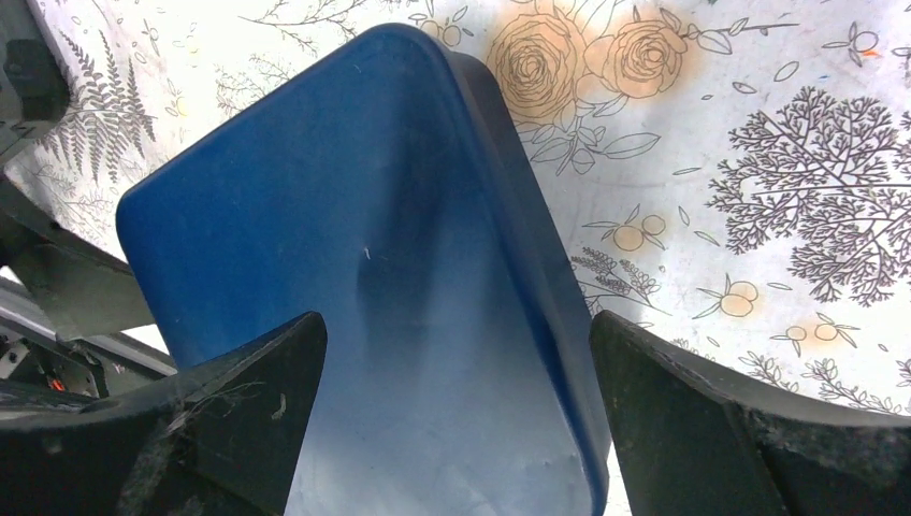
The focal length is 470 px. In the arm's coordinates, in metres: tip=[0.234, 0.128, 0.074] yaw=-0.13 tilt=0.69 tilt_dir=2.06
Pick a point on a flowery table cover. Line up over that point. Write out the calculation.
Flowery table cover: at (712, 118)
Where the gripper would land: (466, 312)
Error right in the picture ≈ 0.067 m
Error up in the picture ≈ 0.061 m
Picture right, in the arm's axes = (cos(yaw), sin(yaw)) = (cos(-0.13), sin(-0.13)) = (0.992, -0.130)
Picture up, in the arm's axes = (-sin(yaw), cos(yaw)) = (0.130, 0.992)
Move = error right * picture right + error up * picture up = 0.067 * (0.992, -0.130) + 0.061 * (0.130, 0.992) = (0.074, 0.052) m
Goal = tip + move = (0.234, 0.128) + (0.074, 0.052) = (0.308, 0.180) m
Length of the move = sqrt(0.074^2 + 0.052^2) = 0.090 m
Lined up before the move (within 0.02 m)? 0.090 >= 0.02, so no
